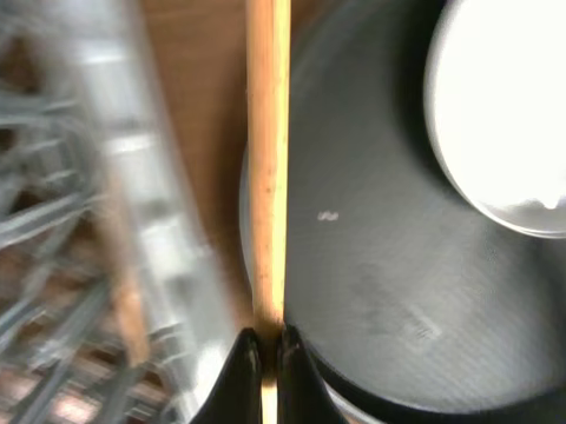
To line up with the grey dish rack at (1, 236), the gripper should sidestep left.
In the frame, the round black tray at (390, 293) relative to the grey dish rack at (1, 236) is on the right.
